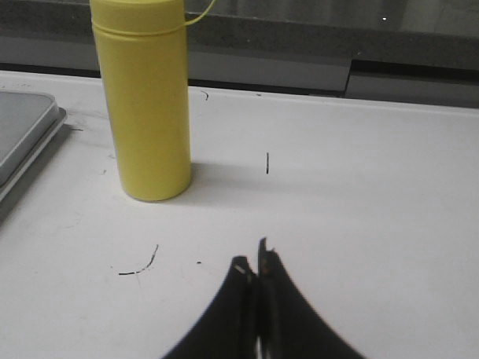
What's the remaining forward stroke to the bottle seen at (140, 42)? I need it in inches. 6.6in
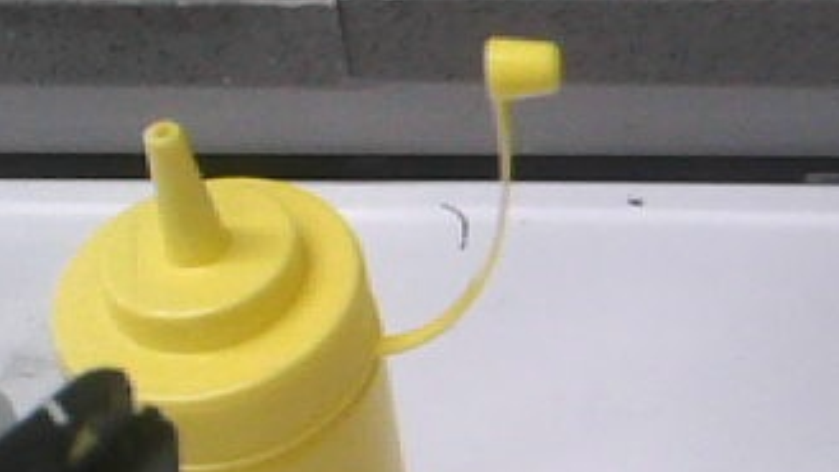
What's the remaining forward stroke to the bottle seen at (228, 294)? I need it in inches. 4.2in
